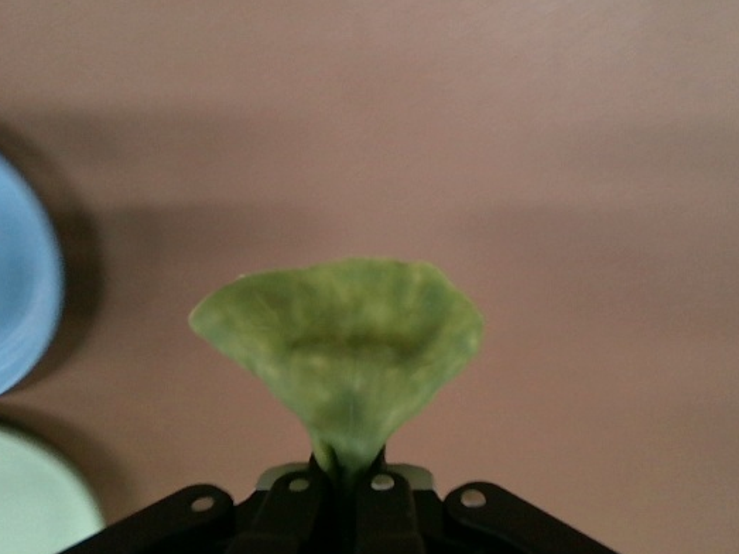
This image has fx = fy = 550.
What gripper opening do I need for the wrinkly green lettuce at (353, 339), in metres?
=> 0.052 metres
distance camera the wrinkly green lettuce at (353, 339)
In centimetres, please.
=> 14.4 centimetres
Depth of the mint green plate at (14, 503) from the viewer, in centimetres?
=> 38.3 centimetres
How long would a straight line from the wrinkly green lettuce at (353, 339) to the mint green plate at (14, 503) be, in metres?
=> 0.385 metres
